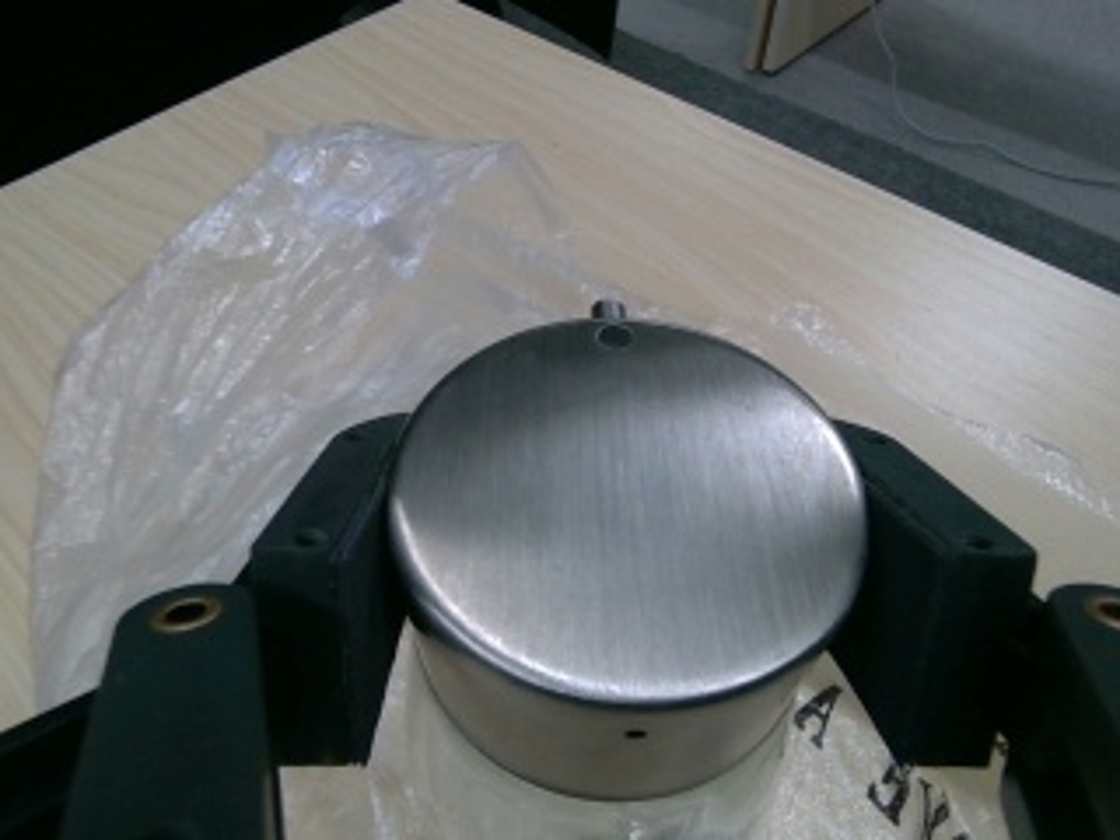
Hey, how wide's the brushed silver metal cap?
roughly 43 millimeters
please estimate depth for the brushed silver metal cap
roughly 75 millimeters
